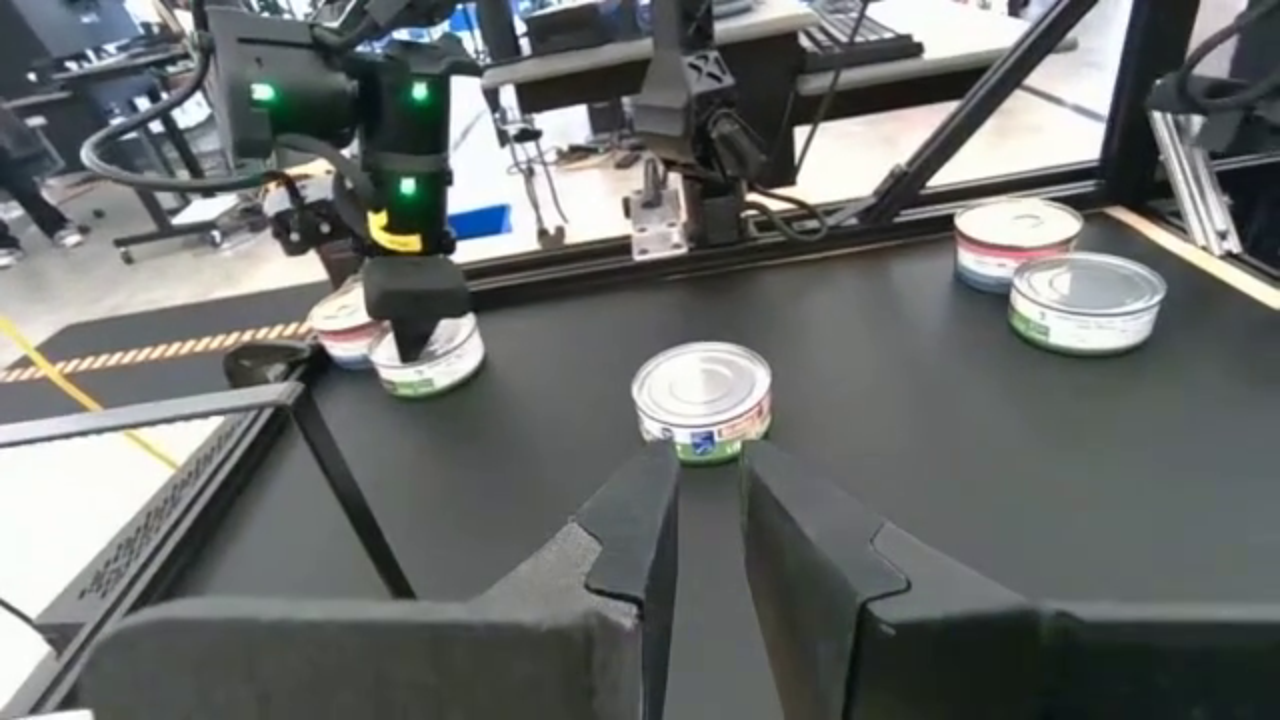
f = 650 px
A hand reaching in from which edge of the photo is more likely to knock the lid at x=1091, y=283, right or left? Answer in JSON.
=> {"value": "right"}
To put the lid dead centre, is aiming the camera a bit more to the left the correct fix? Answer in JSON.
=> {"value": "no"}
